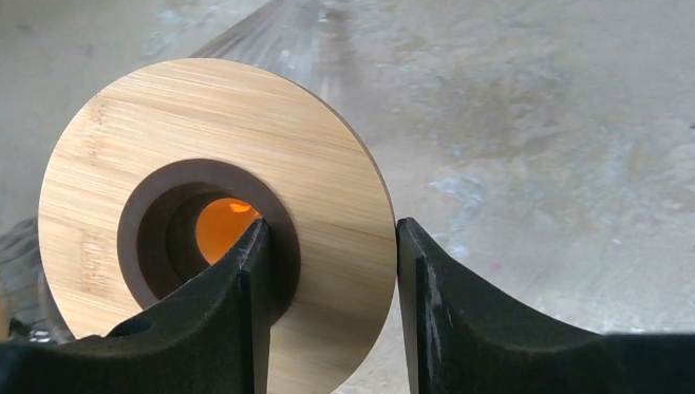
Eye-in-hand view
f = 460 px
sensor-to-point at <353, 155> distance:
131mm
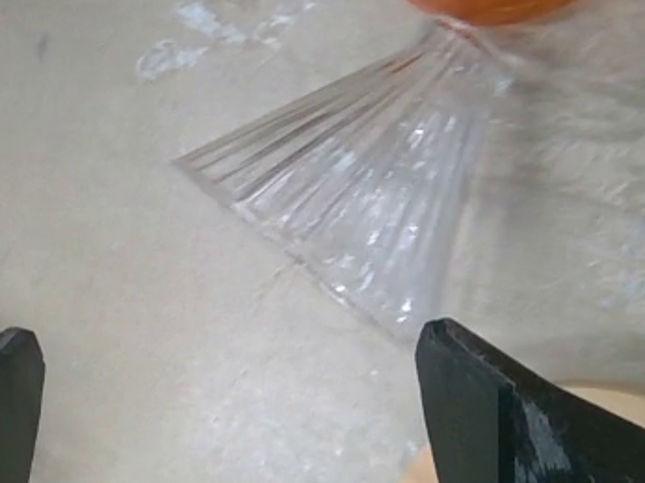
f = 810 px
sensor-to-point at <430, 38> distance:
270mm
